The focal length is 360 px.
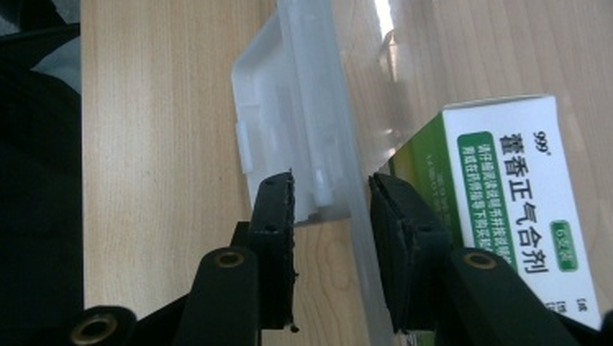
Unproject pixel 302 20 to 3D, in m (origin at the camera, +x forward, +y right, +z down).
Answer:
(0.087, -0.001, -0.037)

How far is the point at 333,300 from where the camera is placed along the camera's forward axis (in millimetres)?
175

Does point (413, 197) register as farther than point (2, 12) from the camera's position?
No

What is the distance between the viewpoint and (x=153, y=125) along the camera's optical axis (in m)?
0.19

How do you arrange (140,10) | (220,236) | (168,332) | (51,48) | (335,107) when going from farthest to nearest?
(51,48)
(140,10)
(220,236)
(335,107)
(168,332)

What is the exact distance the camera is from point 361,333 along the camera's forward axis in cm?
17.2

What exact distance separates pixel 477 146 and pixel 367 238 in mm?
35

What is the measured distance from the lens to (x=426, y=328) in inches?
2.98

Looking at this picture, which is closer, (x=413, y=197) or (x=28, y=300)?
(x=413, y=197)

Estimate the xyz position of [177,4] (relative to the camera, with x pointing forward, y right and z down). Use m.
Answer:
(0.206, -0.074, -0.098)

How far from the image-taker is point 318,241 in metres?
0.18

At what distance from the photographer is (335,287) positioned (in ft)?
0.58

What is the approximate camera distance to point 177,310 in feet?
0.22

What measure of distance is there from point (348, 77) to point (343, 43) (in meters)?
0.02

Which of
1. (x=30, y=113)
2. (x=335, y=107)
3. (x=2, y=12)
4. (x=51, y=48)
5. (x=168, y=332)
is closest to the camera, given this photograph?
(x=168, y=332)

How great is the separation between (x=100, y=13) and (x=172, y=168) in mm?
103

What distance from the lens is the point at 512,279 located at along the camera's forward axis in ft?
0.20

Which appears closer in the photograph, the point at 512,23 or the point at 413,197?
the point at 413,197

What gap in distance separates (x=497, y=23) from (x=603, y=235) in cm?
12.3

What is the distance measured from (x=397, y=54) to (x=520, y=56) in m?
0.07

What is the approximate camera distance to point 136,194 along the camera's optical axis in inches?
7.34

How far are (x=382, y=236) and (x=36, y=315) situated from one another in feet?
0.79

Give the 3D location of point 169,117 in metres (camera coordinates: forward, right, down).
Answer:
(0.194, -0.075, -0.030)
